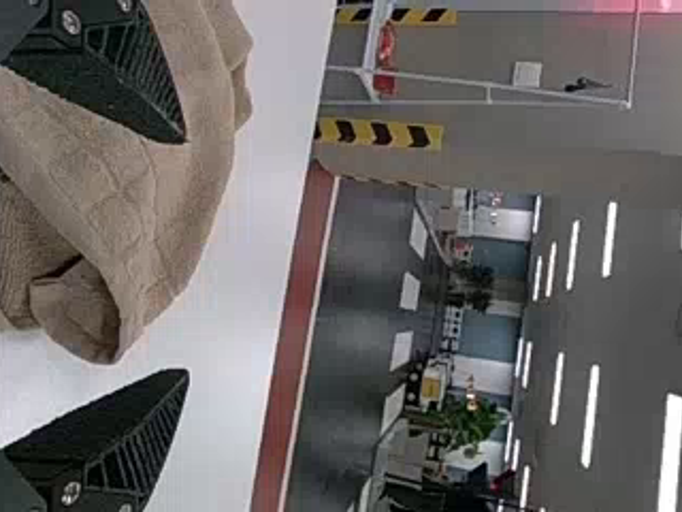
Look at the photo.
The surface at (521, 246) lies at roughly one thousand four hundred nineteen centimetres from the camera.
The distance between the camera and the surface at (623, 321) comes out to five hundred three centimetres.
Comparing the surface at (7, 314) and the surface at (606, 65), the more distant object is the surface at (606, 65).
Along the camera's viewing axis, the surface at (625, 387) is four hundred sixty-eight centimetres out.
Between the surface at (465, 148) and the surface at (312, 272), the nearer to the camera turns out to be the surface at (465, 148).
A straight line from the surface at (465, 148) to the surface at (521, 246) would be one thousand two hundred ninety-eight centimetres long.
